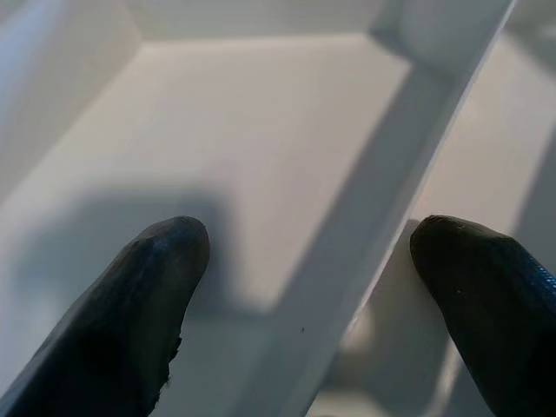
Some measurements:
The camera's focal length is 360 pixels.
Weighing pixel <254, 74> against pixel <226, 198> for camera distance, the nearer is pixel <226, 198>.
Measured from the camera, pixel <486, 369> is 7.1 cm away.
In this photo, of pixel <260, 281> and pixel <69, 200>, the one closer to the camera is pixel <260, 281>.
